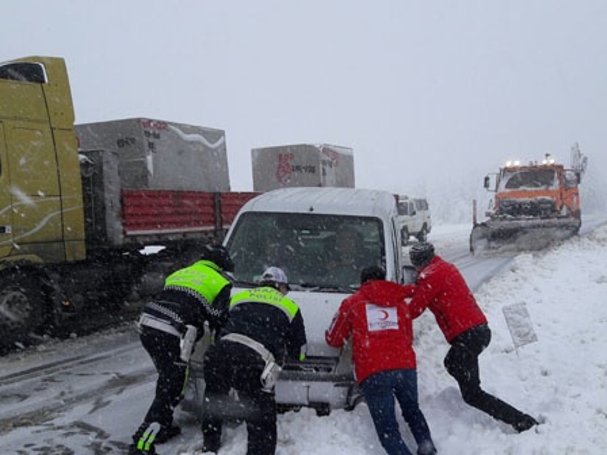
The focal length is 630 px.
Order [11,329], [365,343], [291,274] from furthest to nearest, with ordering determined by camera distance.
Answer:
[11,329], [291,274], [365,343]

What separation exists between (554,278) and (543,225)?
702 centimetres

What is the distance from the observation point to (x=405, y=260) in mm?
18452

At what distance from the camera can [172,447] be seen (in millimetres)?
4744

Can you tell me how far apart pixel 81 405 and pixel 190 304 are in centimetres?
224

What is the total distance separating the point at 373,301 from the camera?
4388 millimetres

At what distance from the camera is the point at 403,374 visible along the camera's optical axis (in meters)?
4.22

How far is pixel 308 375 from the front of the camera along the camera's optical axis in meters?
4.44

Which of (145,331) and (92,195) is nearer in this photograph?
(145,331)

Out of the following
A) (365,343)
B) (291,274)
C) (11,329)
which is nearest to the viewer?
(365,343)

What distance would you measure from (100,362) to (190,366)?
345 cm

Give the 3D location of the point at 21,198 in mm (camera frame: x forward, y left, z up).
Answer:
(8210, 3634, 375)

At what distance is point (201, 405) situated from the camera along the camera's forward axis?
4646mm

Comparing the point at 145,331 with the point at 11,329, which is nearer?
the point at 145,331

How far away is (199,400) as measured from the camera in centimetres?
465

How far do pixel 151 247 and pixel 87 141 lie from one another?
2.22 meters

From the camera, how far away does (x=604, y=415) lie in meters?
4.79

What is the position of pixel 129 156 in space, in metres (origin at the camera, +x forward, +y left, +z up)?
(10.98, 3.01, 1.23)

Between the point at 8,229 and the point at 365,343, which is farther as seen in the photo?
the point at 8,229

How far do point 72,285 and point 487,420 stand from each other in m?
6.44

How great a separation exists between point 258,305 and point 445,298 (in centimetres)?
151

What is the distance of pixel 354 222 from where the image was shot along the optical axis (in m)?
6.09

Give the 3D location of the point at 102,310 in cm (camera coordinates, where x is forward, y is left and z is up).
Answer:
(1077, 341, -142)
